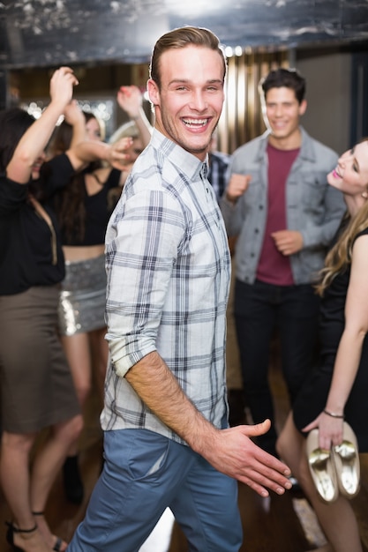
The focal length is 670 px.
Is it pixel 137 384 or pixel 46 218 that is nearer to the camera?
pixel 137 384

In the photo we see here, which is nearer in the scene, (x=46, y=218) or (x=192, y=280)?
(x=192, y=280)

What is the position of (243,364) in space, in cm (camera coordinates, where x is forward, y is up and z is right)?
(297, -39, 26)

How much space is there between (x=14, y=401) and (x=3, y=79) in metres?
1.76

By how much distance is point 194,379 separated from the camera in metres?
1.46

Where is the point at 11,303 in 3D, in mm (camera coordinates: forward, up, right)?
(2221, -92, -567)

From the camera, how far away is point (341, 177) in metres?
2.16

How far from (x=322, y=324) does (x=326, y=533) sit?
0.62 metres

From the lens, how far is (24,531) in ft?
7.39

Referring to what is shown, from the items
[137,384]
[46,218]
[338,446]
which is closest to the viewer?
[137,384]

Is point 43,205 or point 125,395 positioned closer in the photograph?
point 125,395

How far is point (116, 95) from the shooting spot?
6789 mm

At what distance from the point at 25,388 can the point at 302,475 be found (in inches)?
36.6

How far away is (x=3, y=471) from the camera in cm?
222

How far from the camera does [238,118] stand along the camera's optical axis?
572cm

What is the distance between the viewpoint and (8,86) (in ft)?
10.9

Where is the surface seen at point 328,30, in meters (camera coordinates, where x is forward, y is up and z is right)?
(2.90, 1.06, 0.62)

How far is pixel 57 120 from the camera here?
212cm

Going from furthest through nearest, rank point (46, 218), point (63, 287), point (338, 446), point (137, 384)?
point (63, 287), point (46, 218), point (338, 446), point (137, 384)

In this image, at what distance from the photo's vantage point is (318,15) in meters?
2.90

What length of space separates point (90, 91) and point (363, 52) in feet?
11.3

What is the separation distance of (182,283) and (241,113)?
4571 millimetres

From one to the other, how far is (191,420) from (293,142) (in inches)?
74.9
